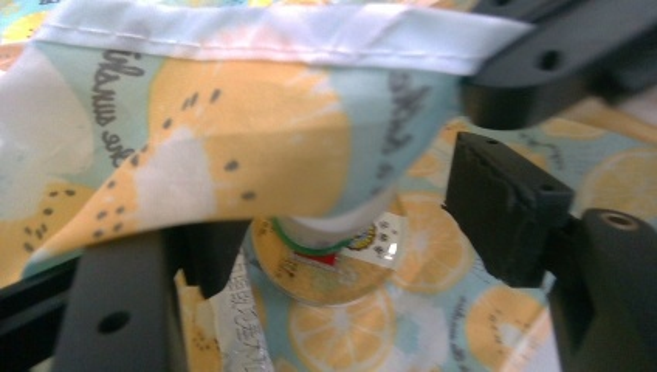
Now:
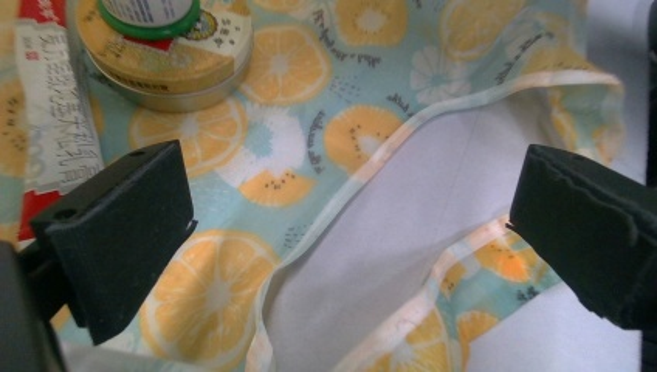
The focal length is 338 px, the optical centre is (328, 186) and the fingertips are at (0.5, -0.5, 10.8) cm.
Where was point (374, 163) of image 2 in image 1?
[516, 359]
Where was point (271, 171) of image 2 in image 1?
[418, 370]
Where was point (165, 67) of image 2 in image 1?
[333, 286]
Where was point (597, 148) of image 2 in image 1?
out of view
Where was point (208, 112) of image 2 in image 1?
[357, 302]
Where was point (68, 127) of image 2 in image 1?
[252, 352]
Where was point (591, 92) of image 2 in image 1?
out of view
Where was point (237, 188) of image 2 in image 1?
out of view
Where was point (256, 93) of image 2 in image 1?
[400, 277]
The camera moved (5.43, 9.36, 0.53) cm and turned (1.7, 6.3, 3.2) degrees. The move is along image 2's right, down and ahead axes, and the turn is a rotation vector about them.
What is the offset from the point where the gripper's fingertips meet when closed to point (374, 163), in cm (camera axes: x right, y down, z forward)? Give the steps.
Same point in image 1: (516, 359)
Lens distortion: small
With the camera's turn undone = (516, 359) rotated by (-1.7, -6.3, -3.2) degrees = (481, 353)
Shift in y = 353 − 163 = 190 px
Pixels from centre = 353 − 186 = 167 px
Depth = (focal length × move down − pixels from centre × move ahead) ÷ shift = (338 × 9.36 − 167 × 0.53) ÷ 190 = (3163.68 − 88.51) ÷ 190 = 3075.17 ÷ 190 = 16.2 cm
Right of the camera = (x − centre x) × depth ÷ focal length = (374 − 328) × 16.2 ÷ 338 = 2.2 cm
Down from the camera = (y − centre y) × depth ÷ focal length = (163 − 186) × 16.2 ÷ 338 = -1.1 cm
From the fingertips = (right, down, depth) − fingertips = (2.2, -1.1, 16.2) − (0.5, -0.5, 10.8) = (1.7, -0.6, 5.4) cm
Is that point where the fingertips would close? no
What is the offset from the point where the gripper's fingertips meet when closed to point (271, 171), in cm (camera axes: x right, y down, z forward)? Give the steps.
Same point in image 1: (418, 370)
Lens distortion: small
With the camera's turn undone = (418, 370) rotated by (-1.7, -6.3, -3.2) degrees = (391, 374)
Shift in y = 374 − 171 = 203 px
Pixels from centre = 374 − 186 = 188 px
Depth = (focal length × move down − pixels from centre × move ahead) ÷ shift = (338 × 9.36 − 188 × 0.53) ÷ 203 = (3163.68 − 99.64) ÷ 203 = 3064.04 ÷ 203 = 15.1 cm
Right of the camera = (x − centre x) × depth ÷ focal length = (271 − 328) × 15.1 ÷ 338 = -2.5 cm
Down from the camera = (y − centre y) × depth ÷ focal length = (171 − 186) × 15.1 ÷ 338 = -0.7 cm
From the fingertips = (right, down, depth) − fingertips = (-2.5, -0.7, 15.1) − (0.5, -0.5, 10.8) = (-3.0, -0.2, 4.3) cm
Is that point where the fingertips would close? no
